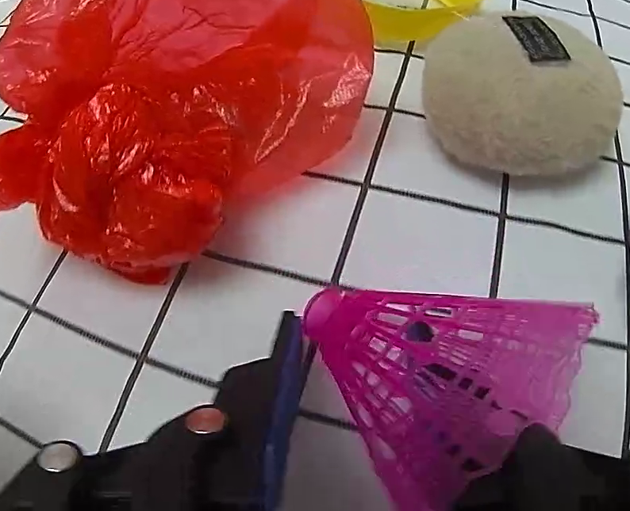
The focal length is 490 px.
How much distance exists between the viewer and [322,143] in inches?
5.93

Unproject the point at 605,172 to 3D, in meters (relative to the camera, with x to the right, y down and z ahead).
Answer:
(0.108, -0.030, 0.158)

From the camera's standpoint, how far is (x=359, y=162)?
167mm

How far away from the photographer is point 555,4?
221 mm

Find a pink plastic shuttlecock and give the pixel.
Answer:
(454, 375)

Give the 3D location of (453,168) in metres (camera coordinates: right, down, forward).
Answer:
(0.048, -0.030, 0.163)

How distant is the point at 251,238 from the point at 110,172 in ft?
0.17

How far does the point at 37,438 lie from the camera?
12.2cm

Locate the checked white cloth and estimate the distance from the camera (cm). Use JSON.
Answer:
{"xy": [549, 249], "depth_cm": 14.3}

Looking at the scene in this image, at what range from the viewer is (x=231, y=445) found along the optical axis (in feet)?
0.26

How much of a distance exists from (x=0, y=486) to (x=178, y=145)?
0.385 feet

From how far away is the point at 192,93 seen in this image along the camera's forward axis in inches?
5.10

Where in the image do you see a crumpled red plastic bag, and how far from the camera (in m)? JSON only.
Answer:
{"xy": [184, 106], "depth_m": 0.129}

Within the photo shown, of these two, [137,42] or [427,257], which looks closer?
[137,42]

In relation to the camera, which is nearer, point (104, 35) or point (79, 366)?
point (104, 35)

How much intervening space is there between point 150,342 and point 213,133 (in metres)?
0.06

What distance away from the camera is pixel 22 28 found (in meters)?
0.10

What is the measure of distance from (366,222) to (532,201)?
5.8 cm

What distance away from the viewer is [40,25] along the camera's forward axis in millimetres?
104
